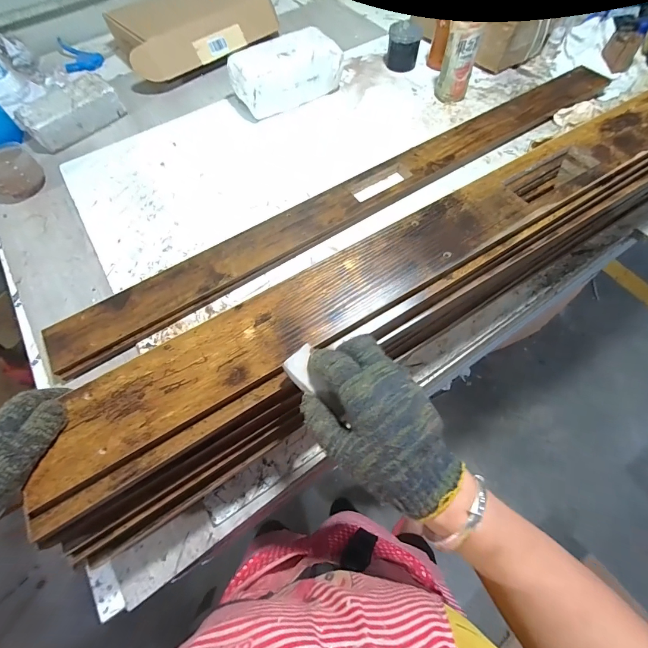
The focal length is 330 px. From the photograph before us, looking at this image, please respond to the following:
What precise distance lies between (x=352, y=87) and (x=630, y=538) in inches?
67.05

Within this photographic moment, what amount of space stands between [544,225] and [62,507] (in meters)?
0.57

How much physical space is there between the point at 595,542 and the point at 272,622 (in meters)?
1.48

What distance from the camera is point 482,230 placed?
37.9cm

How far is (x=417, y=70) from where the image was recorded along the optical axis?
872 millimetres

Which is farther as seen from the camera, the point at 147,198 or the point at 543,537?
the point at 147,198

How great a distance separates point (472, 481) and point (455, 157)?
64.1 centimetres

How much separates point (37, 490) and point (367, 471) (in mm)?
275

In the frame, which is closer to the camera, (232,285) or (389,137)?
(232,285)

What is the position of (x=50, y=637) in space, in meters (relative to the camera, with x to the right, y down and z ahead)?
(-0.931, 1.069, 1.130)

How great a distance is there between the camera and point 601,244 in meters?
0.59

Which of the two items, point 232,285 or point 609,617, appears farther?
point 232,285

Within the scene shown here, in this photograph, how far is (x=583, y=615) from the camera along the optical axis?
0.23 meters

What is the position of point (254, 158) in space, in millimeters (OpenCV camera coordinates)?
(-155, -367, 735)

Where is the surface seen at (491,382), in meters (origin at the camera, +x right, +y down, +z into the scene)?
(0.704, 0.245, 1.389)

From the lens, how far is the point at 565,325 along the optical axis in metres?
1.44

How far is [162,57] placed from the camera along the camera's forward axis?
0.83 m

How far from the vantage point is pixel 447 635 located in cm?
20.6

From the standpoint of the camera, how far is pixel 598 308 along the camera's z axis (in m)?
1.54

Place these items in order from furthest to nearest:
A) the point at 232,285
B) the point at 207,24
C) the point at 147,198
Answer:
the point at 207,24
the point at 147,198
the point at 232,285

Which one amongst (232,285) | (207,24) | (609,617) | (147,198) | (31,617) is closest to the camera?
(609,617)

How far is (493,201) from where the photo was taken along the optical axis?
0.40 m

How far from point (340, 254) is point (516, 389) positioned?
1308 millimetres
